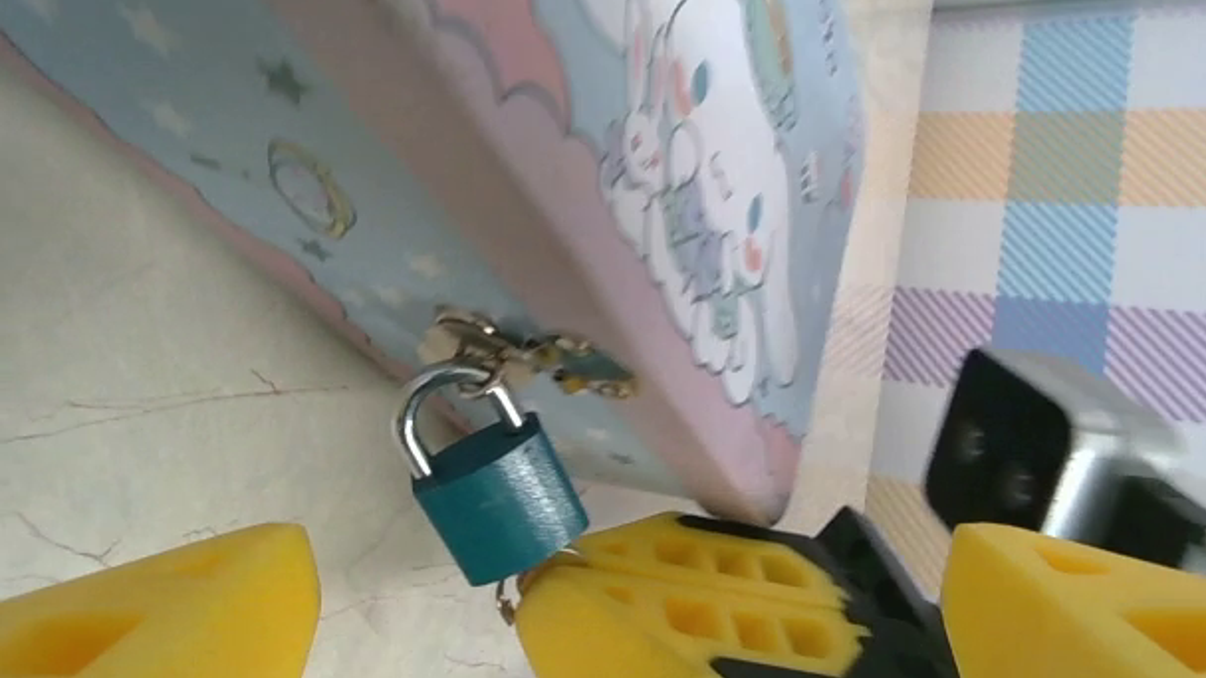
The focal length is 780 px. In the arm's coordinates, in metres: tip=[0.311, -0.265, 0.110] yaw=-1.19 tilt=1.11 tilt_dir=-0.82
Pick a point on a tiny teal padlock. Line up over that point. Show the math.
Tiny teal padlock: at (498, 488)
Spot straight below the gripper: (164, 445)
Error right in the picture ≈ 0.024 m
Error up in the picture ≈ -0.007 m
Picture right, in the arm's axes = (cos(yaw), sin(yaw)) = (cos(-1.19), sin(-1.19)) = (0.372, -0.928)
Picture up, in the arm's axes = (-sin(yaw), cos(yaw)) = (0.928, 0.372)
Move = error right × picture right + error up × picture up = 0.024 × (0.372, -0.928) + (-0.007) × (0.928, 0.372) = (0.002, -0.025) m
Goal = tip + move = (0.311, -0.265) + (0.002, -0.025) = (0.313, -0.290) m
Length of the move = √(0.002² + (-0.025)²) = 0.025 m
Lined up to begin with (within 0.02 m)? 0.025 ≥ 0.02, so no
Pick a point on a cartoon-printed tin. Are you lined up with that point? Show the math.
Cartoon-printed tin: at (598, 92)
Spot straight below the gripper: (164, 445)
Error right in the picture ≈ 0.014 m
Error up in the picture ≈ 0.057 m
Picture right, in the arm's axes = (cos(yaw), sin(yaw)) = (cos(-1.19), sin(-1.19)) = (0.372, -0.928)
Picture up, in the arm's axes = (-sin(yaw), cos(yaw)) = (0.928, 0.372)
Move = error right × picture right + error up × picture up = 0.014 × (0.372, -0.928) + 0.057 × (0.928, 0.372) = (0.058, 0.008) m
Goal = tip + move = (0.311, -0.265) + (0.058, 0.008) = (0.369, -0.257) m
Length of the move = √(0.058² + 0.008²) = 0.059 m
Lined up (within 0.02 m)? 0.059 ≥ 0.02, so no
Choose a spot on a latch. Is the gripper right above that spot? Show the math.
Latch: at (538, 355)
Spot straight below the gripper: (164, 445)
Error right in the picture ≈ 0.026 m
Error up in the picture ≈ 0.017 m
Picture right, in the arm's axes = (cos(yaw), sin(yaw)) = (cos(-1.19), sin(-1.19)) = (0.372, -0.928)
Picture up, in the arm's axes = (-sin(yaw), cos(yaw)) = (0.928, 0.372)
Move = error right × picture right + error up × picture up = 0.026 × (0.372, -0.928) + 0.017 × (0.928, 0.372) = (0.025, -0.018) m
Goal = tip + move = (0.311, -0.265) + (0.025, -0.018) = (0.336, -0.283) m
Length of the move = √(0.025² + (-0.018)²) = 0.031 m
Lined up (within 0.02 m)? 0.031 ≥ 0.02, so no
